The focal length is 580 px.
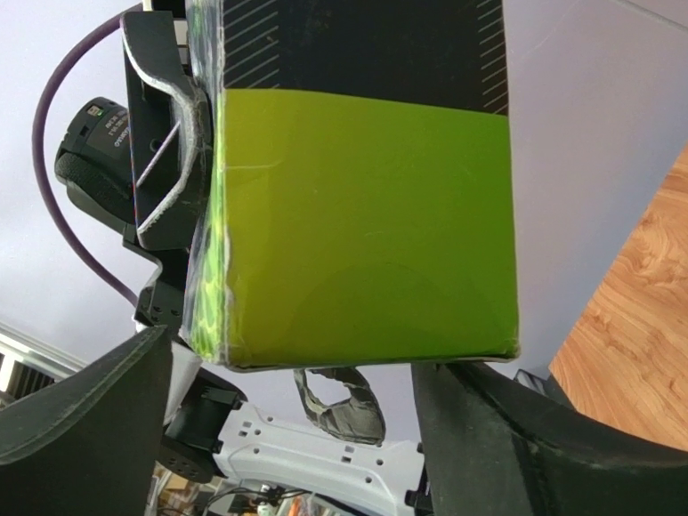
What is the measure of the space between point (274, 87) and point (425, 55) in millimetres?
29

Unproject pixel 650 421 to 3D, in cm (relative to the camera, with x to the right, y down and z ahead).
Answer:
(26.0, 14.0, 50.9)

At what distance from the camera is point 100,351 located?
2.799 feet

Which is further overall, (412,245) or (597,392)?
(597,392)

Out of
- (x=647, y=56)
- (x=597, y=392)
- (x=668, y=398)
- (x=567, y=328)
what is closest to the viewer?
(x=668, y=398)

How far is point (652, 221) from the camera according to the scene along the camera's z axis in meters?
0.660

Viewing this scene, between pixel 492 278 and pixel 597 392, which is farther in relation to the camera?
pixel 597 392

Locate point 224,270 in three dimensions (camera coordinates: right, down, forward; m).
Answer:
(-0.019, 0.002, 0.089)

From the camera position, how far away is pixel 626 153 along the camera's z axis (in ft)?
2.376

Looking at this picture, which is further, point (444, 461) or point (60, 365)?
point (60, 365)

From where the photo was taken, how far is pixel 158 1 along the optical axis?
0.249 metres

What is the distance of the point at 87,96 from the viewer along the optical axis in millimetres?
753

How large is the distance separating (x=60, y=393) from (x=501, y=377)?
3.15 inches

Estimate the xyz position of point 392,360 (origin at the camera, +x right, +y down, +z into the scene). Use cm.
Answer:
(0.8, 1.7, 9.5)

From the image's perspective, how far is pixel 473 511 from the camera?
0.099 m

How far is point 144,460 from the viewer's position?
123 mm

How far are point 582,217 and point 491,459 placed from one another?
71.6 centimetres

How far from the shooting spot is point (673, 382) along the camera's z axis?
1.660 ft

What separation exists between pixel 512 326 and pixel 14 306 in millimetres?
917

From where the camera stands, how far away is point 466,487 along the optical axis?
104 mm

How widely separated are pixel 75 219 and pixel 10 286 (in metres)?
0.161

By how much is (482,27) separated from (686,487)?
0.281ft

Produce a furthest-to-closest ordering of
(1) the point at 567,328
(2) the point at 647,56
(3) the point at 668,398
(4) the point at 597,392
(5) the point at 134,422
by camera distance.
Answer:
(1) the point at 567,328, (2) the point at 647,56, (4) the point at 597,392, (3) the point at 668,398, (5) the point at 134,422
